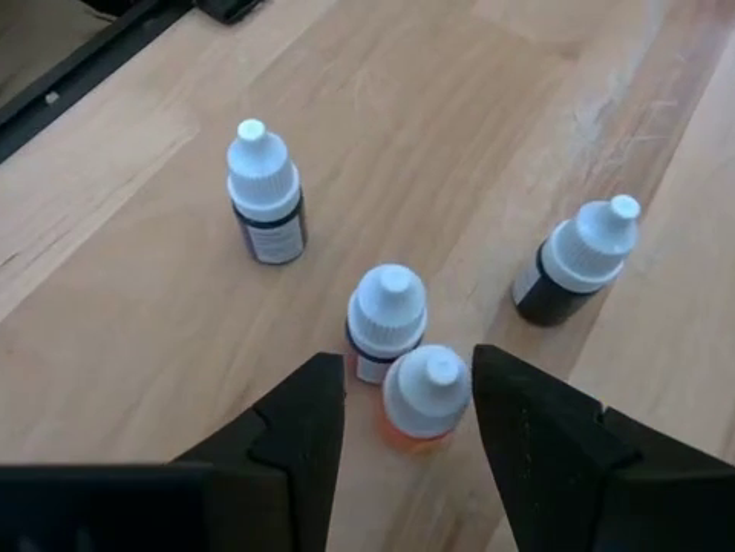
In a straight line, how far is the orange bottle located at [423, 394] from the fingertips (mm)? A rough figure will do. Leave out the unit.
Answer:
13
